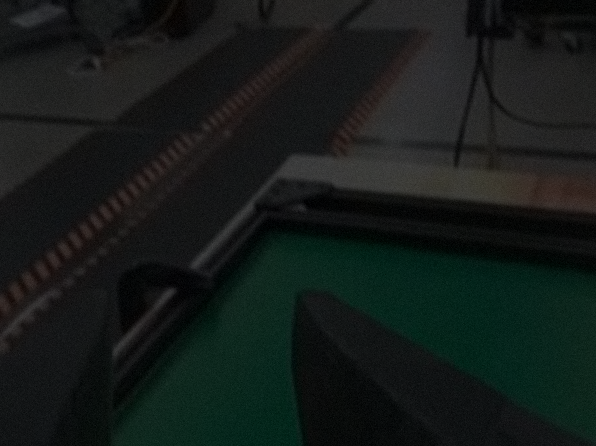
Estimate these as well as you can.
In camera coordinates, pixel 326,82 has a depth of three hundred forty-eight centimetres.
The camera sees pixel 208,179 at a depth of two hundred seventy-six centimetres.
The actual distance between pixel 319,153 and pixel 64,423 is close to two hundred eighty-three centimetres.
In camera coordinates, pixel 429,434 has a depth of seven centimetres.
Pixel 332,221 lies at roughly seventy-nine centimetres from the camera.
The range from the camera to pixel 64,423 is seven centimetres.
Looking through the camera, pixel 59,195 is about two hundred seventy-four centimetres away.
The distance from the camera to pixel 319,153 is two hundred eighty-eight centimetres.
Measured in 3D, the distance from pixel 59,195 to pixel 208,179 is fifty centimetres.
